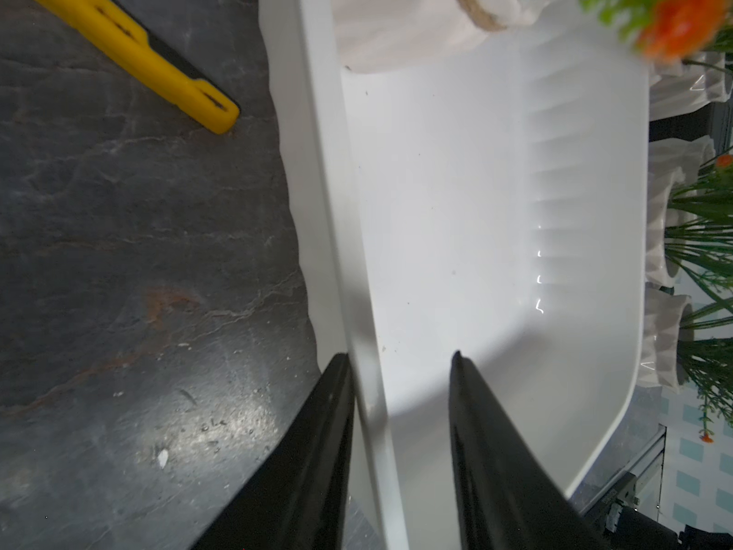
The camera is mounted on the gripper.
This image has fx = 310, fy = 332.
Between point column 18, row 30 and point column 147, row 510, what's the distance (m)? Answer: ~0.155 m
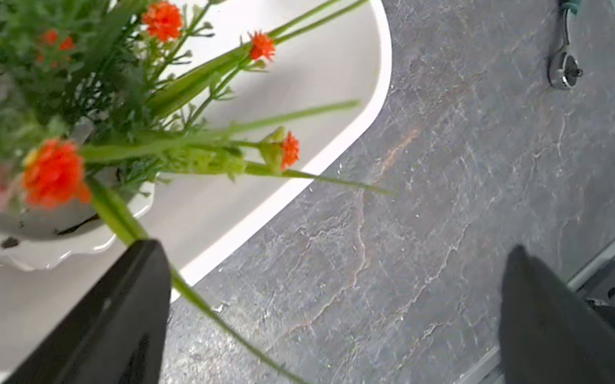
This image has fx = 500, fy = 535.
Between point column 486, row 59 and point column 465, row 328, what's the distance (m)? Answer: ~0.204 m
